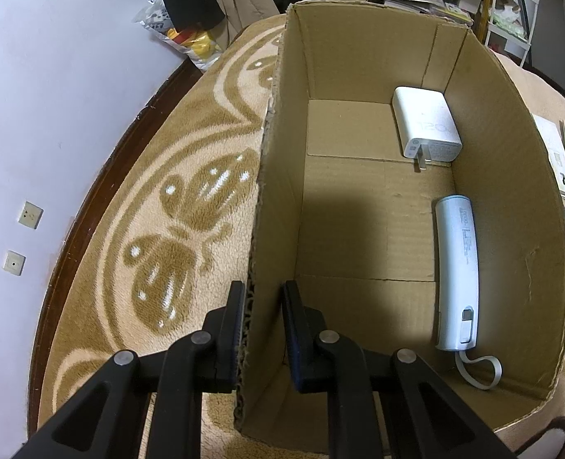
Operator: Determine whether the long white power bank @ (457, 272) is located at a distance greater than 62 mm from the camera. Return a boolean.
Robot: True
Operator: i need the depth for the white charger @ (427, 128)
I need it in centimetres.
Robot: 16.9
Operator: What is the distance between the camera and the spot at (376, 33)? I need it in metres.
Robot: 0.142
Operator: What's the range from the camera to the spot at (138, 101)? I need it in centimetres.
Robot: 86.1
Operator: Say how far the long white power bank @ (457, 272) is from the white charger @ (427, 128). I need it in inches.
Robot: 4.4
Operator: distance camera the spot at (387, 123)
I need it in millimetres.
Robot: 208
